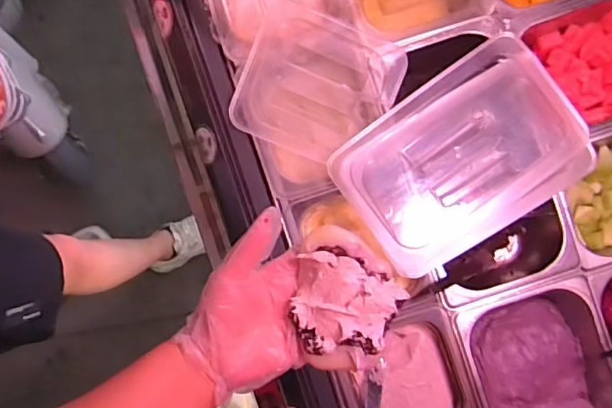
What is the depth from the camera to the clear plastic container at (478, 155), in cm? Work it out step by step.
Edges: (367, 226), (561, 91)
Physical span parallel to the image plane ≈ 27.2 cm
Span in the image = √((561 − 367)² + (226 − 91)²) = 236 px
Focal length ≈ 520 px
Depth = focal length × physical span ÷ span in the image = 520 × 27.2 ÷ 236 = 59.9 cm
